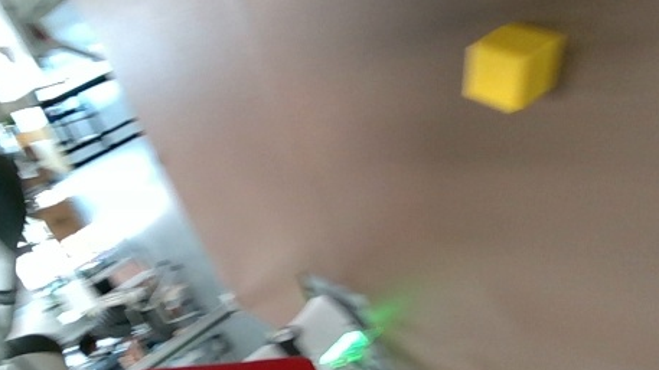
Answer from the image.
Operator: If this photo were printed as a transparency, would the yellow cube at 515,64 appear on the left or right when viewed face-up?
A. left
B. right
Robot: B
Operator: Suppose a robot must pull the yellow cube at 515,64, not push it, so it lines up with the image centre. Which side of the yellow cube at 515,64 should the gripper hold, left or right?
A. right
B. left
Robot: B
